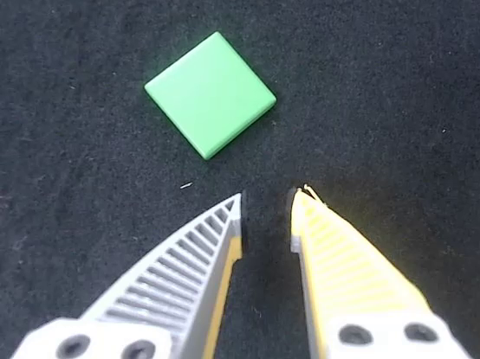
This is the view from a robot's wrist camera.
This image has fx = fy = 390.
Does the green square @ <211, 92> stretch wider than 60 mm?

No.

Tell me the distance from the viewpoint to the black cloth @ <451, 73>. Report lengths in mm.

It's roughly 158 mm from the lens.

